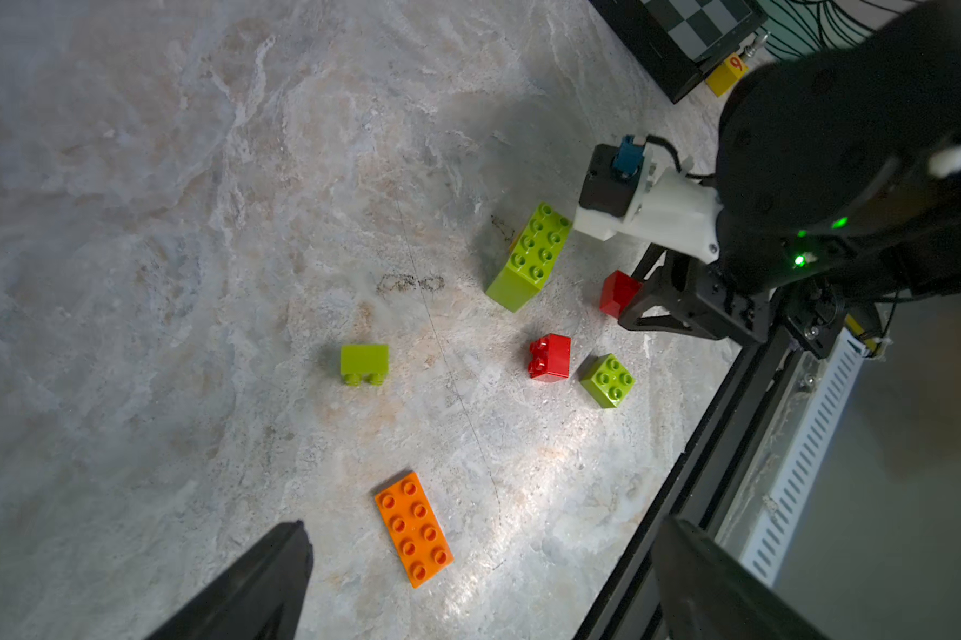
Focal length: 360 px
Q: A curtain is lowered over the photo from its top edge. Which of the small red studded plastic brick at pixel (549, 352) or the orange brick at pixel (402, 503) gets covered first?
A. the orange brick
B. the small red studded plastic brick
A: B
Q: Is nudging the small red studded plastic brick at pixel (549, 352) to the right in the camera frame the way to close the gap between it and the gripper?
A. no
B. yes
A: A
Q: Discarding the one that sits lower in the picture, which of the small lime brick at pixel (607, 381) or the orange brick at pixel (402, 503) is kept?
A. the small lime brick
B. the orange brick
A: A
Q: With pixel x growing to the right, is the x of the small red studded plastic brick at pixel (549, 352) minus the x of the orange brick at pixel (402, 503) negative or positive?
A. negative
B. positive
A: B
